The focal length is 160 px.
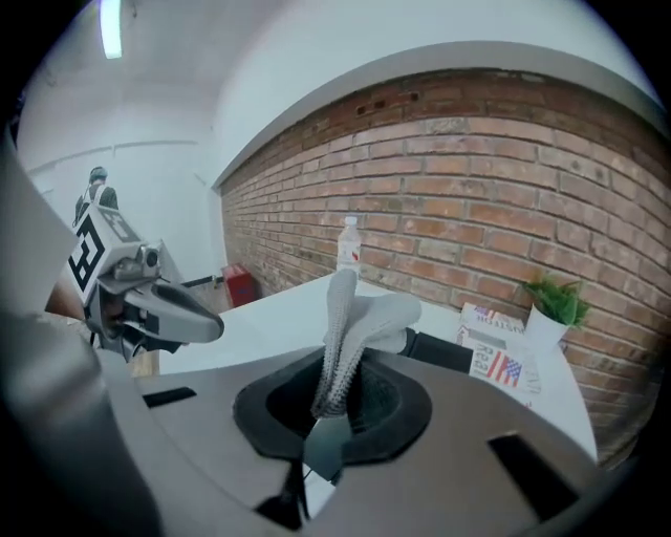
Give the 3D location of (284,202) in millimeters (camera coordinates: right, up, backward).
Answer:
(-290, 364, -834)

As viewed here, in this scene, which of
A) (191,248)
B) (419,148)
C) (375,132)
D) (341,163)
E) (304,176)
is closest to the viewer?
(419,148)

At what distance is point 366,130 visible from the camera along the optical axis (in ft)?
1.455

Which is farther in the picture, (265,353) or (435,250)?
(435,250)

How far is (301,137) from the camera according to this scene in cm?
64.8

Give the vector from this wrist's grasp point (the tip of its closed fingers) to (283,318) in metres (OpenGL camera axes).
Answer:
(-0.120, -0.070, -0.257)

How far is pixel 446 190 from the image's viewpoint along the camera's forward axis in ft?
1.142

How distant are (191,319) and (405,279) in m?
0.510

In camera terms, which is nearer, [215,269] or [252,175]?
[252,175]

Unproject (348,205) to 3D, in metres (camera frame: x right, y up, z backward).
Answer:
(0.046, 0.232, -0.563)

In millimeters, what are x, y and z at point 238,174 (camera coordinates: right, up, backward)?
(-961, 916, -1285)

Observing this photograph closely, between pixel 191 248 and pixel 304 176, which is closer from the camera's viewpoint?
pixel 304 176

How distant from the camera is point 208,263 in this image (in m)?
2.114

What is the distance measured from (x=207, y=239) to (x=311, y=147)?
232.5 centimetres

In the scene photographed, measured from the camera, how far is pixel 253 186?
109.0 cm

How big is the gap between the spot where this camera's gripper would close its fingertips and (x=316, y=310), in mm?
304

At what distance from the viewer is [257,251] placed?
123.5 centimetres

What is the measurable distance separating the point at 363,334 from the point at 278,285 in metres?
1.096

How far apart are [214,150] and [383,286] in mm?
2213

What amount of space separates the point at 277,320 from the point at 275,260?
756 mm

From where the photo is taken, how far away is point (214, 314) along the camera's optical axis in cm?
15.0

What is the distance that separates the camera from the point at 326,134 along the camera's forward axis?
1.813ft

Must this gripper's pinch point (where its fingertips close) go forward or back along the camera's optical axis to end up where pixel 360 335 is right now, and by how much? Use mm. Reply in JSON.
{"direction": "back", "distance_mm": 20}

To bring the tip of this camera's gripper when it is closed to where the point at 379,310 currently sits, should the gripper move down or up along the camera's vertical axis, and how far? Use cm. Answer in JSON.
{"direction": "up", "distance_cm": 2.4}

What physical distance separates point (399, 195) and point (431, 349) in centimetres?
42.7

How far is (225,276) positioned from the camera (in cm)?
116.6

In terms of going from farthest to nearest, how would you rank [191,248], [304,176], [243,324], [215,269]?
[215,269]
[191,248]
[304,176]
[243,324]
